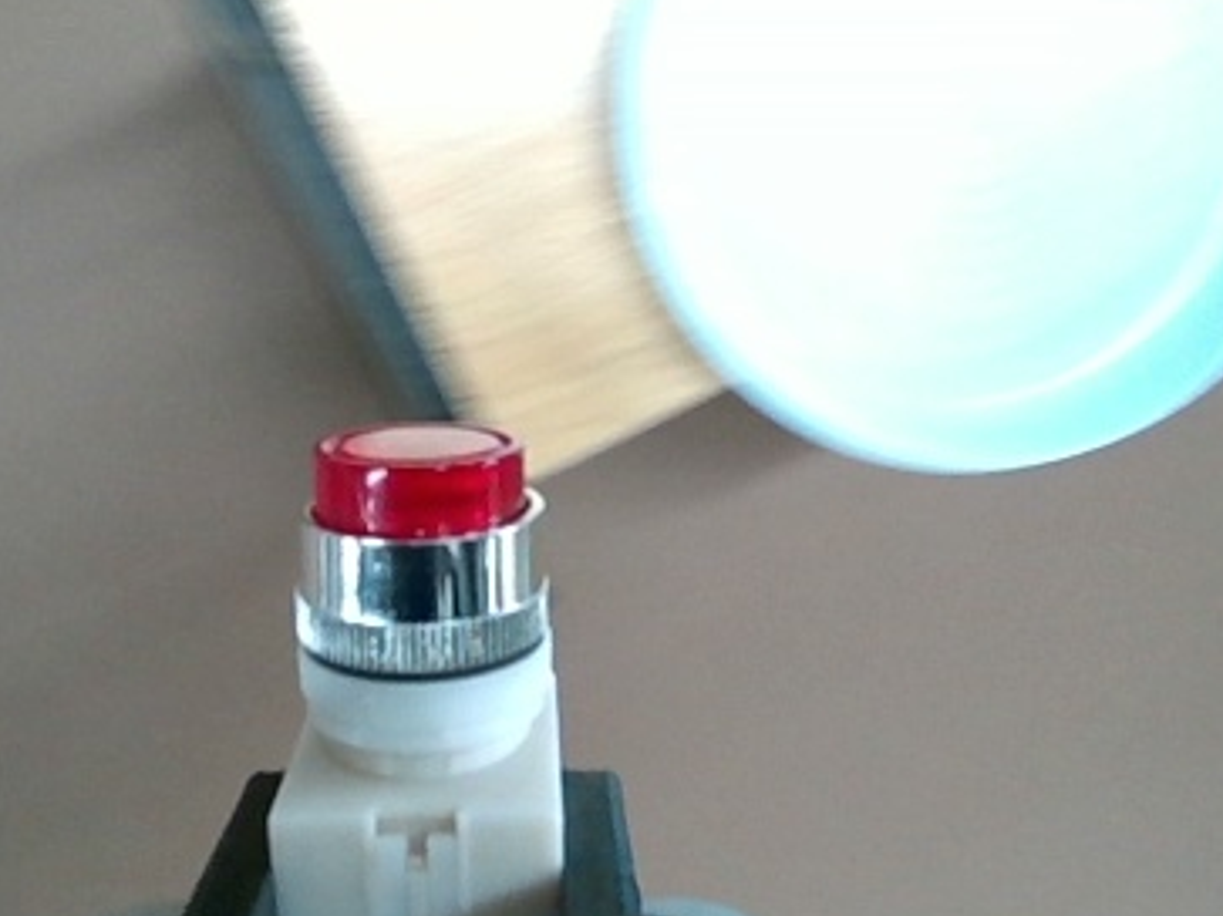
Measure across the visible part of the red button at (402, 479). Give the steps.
Actual size ≈ 2.3 cm
Edge pixels: (315, 479), (523, 479)
Size in pixels = 523 - 315 = 208 px
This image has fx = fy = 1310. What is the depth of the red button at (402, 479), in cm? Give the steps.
Depth = focal length × actual size / size in pixels = 1310 × 2.3 / 208 = 14.5 cm
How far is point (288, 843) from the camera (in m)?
0.14
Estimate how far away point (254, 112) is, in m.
0.48
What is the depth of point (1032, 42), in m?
0.33
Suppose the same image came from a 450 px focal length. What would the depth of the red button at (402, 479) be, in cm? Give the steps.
Depth = focal length × actual size / size in pixels = 450 × 2.3 / 208 = 5.0 cm
